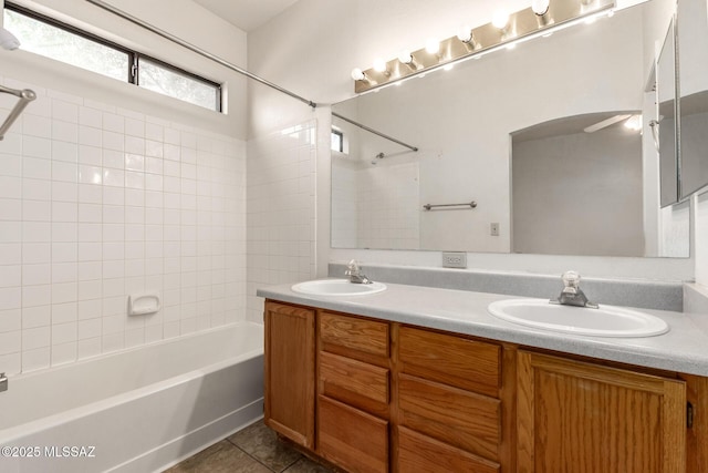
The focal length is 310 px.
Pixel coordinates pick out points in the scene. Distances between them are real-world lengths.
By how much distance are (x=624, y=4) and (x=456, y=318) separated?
4.75ft

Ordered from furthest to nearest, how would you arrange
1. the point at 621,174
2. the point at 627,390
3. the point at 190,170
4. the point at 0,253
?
the point at 190,170 > the point at 0,253 > the point at 621,174 > the point at 627,390

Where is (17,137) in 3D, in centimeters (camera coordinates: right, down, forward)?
(-176, -51, 164)

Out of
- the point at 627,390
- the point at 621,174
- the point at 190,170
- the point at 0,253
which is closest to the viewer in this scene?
the point at 627,390

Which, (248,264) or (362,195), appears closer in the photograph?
(362,195)

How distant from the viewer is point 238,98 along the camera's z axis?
8.77ft

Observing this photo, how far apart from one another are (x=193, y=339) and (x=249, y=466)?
1110mm

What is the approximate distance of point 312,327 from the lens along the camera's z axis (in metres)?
1.43

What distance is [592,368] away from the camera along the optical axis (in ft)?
2.68

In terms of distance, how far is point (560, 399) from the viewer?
0.86 meters

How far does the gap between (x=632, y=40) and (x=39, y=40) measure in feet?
9.63

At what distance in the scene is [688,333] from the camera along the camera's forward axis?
856mm

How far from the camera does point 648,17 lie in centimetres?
122

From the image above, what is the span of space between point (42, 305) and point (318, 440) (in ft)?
5.48

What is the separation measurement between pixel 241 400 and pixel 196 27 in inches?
104

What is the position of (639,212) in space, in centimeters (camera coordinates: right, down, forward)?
(111, -9, 122)

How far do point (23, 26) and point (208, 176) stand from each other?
1215mm

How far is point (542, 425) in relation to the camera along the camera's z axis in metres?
0.88

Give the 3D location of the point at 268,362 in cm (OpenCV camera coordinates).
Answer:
(-45, 66, 165)

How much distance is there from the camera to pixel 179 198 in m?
2.30

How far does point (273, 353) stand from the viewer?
162cm

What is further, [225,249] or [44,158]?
[225,249]

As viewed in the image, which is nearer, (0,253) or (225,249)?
(0,253)
